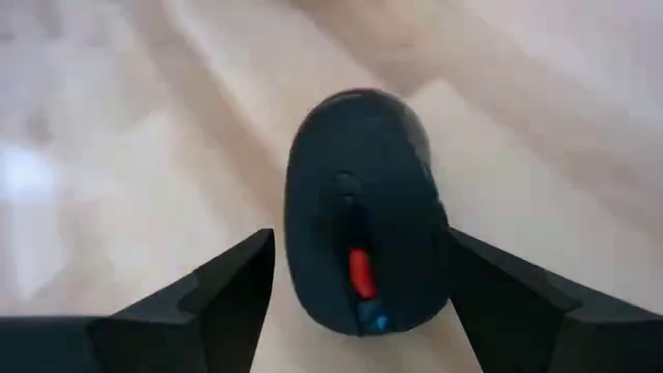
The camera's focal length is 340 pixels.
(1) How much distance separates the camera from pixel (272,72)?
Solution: Maybe 20.0 cm.
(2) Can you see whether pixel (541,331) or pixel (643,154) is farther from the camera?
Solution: Pixel (643,154).
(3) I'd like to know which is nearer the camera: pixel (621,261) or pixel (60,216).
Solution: That's pixel (621,261).
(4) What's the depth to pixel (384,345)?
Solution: It's 12.8 cm away.
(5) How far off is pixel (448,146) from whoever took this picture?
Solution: 14.8 cm.
